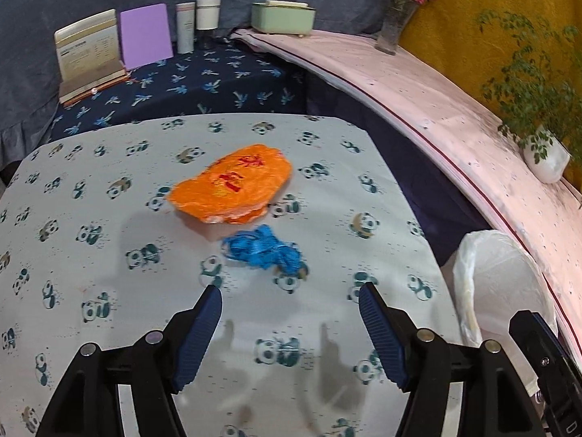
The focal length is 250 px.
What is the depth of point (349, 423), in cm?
14.6
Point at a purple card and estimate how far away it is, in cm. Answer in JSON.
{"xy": [145, 35], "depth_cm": 52.8}
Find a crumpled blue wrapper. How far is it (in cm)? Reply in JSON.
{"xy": [264, 250], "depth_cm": 20.5}
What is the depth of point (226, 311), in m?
0.193
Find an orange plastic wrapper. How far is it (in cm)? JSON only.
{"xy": [233, 188], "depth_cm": 24.3}
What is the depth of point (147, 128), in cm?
32.9
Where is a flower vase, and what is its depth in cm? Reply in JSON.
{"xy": [395, 26], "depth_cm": 72.8}
